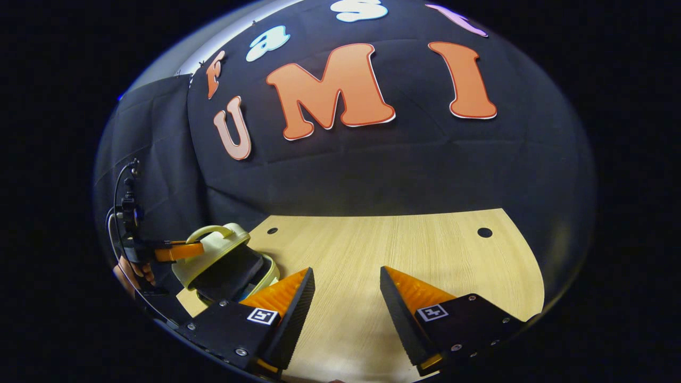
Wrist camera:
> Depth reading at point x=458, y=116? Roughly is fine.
~324 millimeters
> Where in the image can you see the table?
x=383, y=250
